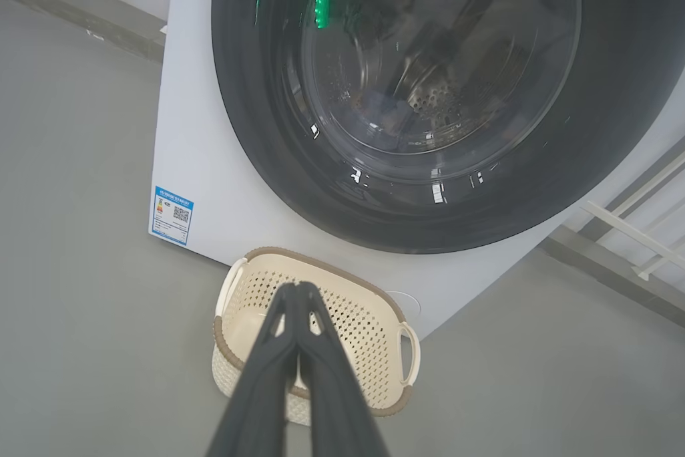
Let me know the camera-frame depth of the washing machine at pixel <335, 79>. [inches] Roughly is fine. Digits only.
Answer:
15
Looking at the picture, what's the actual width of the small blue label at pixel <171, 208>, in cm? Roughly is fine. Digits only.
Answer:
6
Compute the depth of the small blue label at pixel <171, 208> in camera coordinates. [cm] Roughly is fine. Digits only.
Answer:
53
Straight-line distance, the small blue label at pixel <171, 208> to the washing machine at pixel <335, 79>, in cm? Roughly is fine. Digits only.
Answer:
32
